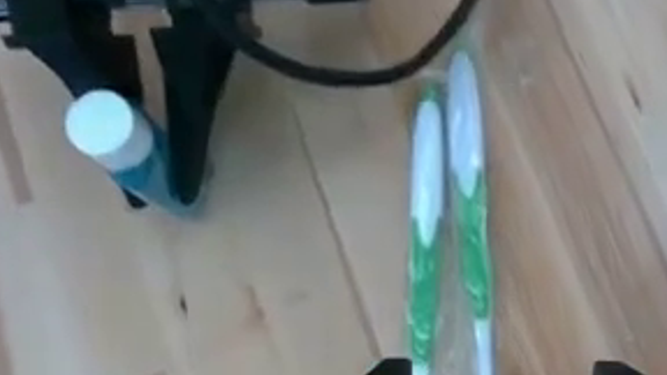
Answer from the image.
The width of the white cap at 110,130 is 2.8 centimetres.
